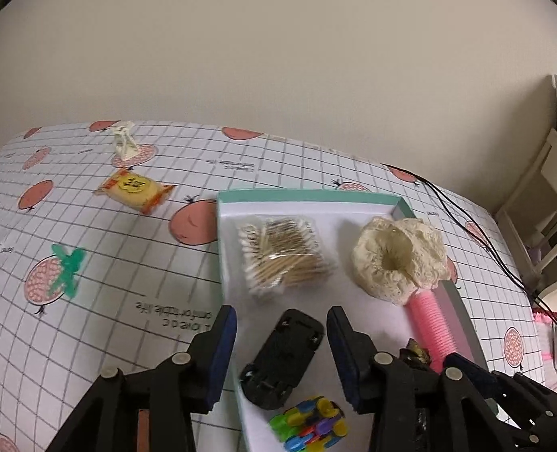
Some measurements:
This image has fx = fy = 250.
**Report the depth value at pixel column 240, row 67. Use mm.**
The depth is 373 mm.

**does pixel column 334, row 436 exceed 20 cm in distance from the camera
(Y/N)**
N

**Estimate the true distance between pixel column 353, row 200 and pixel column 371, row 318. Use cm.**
The distance is about 14.1 cm.

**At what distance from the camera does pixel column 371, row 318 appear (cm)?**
I'd estimate 20.3 cm.

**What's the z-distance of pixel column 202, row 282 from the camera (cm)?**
The depth is 20.3 cm.

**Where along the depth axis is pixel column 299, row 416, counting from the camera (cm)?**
About 11.7 cm.

